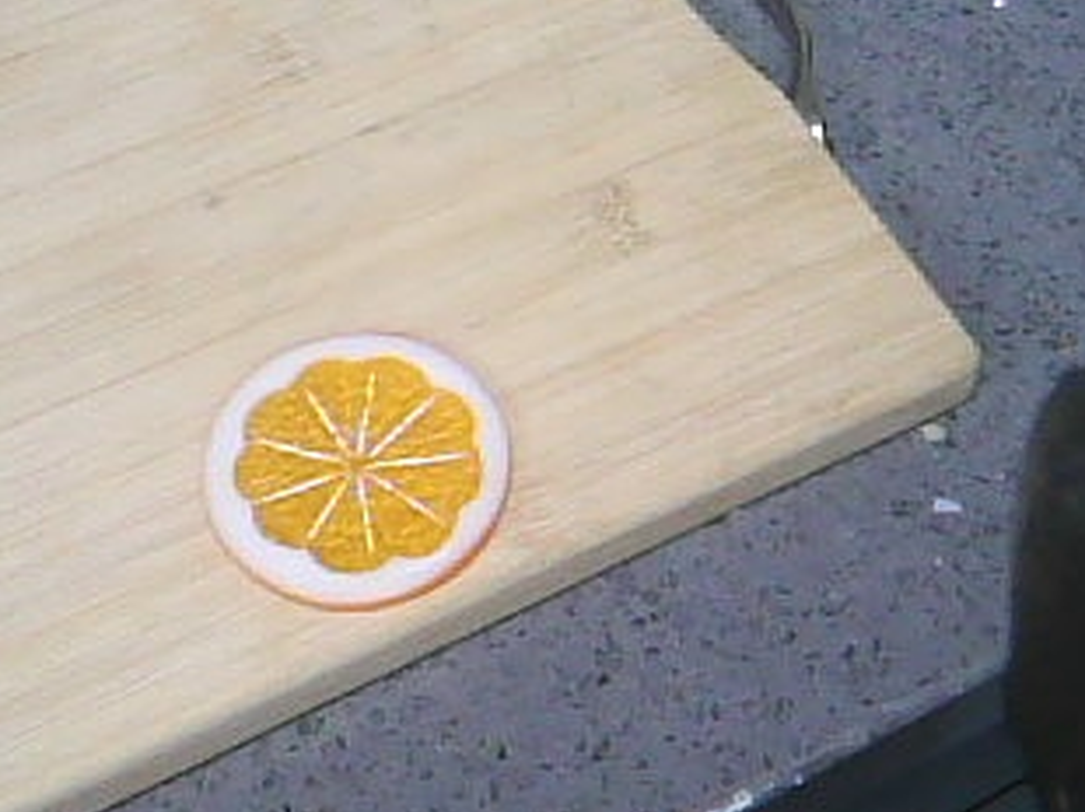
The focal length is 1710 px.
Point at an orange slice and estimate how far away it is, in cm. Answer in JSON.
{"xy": [362, 460], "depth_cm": 32.7}
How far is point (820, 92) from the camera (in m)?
0.398
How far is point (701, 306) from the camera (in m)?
0.348
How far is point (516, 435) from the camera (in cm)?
33.2
